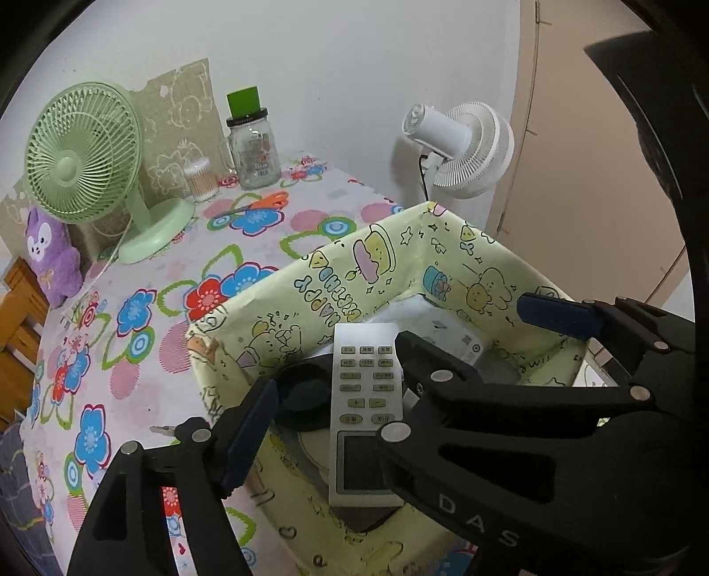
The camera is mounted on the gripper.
(1) How far is the point at (293, 232) from the floral table at (146, 284) (cm)?
Solution: about 22.9 cm
(2) What is the depth value of the point at (290, 526) (cm)?
Solution: about 7.6 cm
(3) Along the viewing direction, how far away is the floral table at (146, 284) (cm)?
Solution: about 30.2 cm
